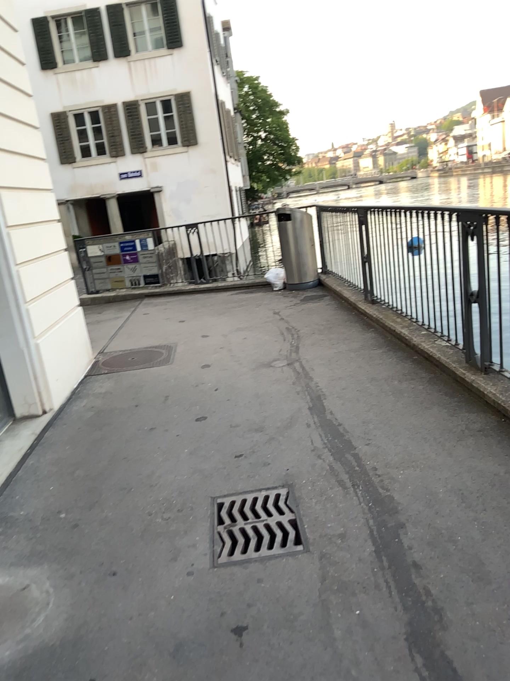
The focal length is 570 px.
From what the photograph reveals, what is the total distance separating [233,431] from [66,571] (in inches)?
56.0

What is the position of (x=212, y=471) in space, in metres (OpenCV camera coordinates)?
(-0.24, 0.72, 3.07)

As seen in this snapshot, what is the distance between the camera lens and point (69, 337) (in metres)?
4.96

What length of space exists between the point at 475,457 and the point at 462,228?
4.66 feet

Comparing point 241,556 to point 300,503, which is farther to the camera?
point 300,503

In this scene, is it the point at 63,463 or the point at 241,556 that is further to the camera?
the point at 63,463

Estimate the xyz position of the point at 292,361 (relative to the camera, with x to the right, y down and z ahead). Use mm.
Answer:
(304, 196, 4758)

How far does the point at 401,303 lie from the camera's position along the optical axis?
4965 mm

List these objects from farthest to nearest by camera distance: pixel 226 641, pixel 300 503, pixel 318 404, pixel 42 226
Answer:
pixel 42 226, pixel 318 404, pixel 300 503, pixel 226 641

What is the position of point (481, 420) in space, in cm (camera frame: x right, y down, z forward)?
(126, 46, 316)

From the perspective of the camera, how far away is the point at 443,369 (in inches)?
158

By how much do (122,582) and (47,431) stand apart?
6.29 ft

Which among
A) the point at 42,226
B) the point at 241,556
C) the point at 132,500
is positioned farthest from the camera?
the point at 42,226

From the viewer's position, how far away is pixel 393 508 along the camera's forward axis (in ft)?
8.15

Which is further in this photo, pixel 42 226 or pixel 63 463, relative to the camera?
pixel 42 226

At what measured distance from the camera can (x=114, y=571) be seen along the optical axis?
2318mm

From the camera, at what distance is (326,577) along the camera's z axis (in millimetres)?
2119

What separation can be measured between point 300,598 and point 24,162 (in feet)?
12.5

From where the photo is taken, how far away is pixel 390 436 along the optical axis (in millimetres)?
3152

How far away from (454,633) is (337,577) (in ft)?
1.53

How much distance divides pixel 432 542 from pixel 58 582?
151 centimetres

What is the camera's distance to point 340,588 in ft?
6.73

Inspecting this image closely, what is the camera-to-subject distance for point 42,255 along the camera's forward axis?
4684 millimetres
